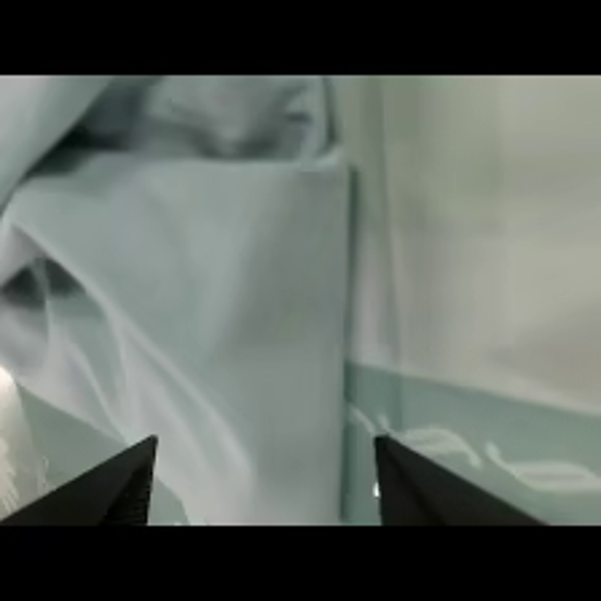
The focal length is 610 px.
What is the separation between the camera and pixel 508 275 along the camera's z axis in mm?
147

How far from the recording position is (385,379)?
0.604 feet

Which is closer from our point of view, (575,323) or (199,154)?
(575,323)

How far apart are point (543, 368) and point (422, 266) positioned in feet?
0.128

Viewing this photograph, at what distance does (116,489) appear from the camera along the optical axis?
0.153 meters

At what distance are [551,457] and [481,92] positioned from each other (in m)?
0.089

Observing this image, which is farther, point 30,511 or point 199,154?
point 199,154

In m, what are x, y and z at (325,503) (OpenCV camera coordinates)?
(0.023, 0.059, 0.216)

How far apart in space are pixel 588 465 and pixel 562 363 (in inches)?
1.02

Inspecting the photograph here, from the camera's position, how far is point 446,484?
0.508ft

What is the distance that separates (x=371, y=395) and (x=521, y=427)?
0.047 meters

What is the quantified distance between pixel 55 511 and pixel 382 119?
4.84 inches

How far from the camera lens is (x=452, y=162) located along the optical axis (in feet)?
0.484

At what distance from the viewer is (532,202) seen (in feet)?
0.451

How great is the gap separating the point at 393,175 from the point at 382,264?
2.5 cm

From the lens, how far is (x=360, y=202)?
0.170m

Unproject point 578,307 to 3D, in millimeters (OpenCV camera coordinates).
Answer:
(71, -6, 137)

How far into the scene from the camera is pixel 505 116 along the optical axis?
0.136 meters

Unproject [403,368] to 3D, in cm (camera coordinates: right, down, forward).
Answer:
(4.1, 1.0, 17.8)

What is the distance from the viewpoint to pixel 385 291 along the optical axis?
0.570 feet
